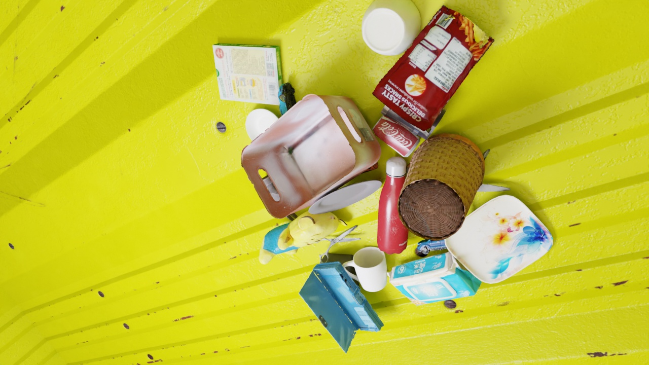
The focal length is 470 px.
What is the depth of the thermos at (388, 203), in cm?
107.2
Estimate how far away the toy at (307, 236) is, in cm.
118.2
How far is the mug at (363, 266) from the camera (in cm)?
118.8
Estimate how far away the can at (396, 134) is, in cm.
99.9
